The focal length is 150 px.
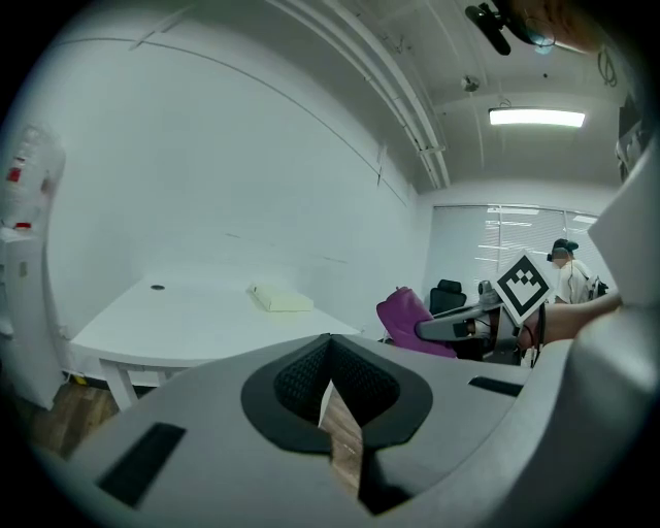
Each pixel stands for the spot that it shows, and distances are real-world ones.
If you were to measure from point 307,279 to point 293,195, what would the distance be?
2.060ft

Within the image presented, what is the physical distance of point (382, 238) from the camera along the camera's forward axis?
1.864 metres

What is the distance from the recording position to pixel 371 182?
162.0 cm

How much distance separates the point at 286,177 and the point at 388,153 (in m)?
1.698

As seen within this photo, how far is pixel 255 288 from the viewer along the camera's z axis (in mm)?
857

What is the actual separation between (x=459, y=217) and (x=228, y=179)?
10.572 feet

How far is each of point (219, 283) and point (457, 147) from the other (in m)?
4.215

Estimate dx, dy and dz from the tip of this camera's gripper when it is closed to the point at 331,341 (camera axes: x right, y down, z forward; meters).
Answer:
(-0.007, 0.000, -0.011)

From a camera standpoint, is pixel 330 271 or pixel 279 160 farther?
pixel 330 271

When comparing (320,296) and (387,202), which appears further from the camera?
(387,202)

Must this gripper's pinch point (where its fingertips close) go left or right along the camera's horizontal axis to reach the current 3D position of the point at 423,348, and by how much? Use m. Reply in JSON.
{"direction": "right", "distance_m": 0.132}

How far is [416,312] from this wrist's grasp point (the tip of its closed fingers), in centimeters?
16.7

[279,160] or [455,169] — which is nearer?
[279,160]

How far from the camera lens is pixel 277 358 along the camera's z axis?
0.246ft

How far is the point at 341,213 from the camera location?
135.2 centimetres

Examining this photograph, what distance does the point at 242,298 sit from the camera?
29.04 inches

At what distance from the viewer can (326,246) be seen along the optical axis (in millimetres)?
1272

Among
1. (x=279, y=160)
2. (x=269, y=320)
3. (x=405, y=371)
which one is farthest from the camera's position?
(x=279, y=160)

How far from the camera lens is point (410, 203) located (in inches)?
97.16

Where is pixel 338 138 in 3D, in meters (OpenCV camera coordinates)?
(0.074, -1.149, 1.220)

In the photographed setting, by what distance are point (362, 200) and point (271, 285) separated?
3.952 ft

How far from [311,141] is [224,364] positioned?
1.405 metres

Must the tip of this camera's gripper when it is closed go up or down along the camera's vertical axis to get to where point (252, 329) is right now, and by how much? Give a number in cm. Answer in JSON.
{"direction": "down", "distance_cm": 16.7}

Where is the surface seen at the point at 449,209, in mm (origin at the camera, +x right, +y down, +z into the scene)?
(2147, -962, 2359)

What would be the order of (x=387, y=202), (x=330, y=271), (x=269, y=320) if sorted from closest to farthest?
(x=269, y=320), (x=330, y=271), (x=387, y=202)

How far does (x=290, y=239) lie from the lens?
1043 mm

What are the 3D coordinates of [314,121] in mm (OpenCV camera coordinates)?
(-138, -1168, 1020)
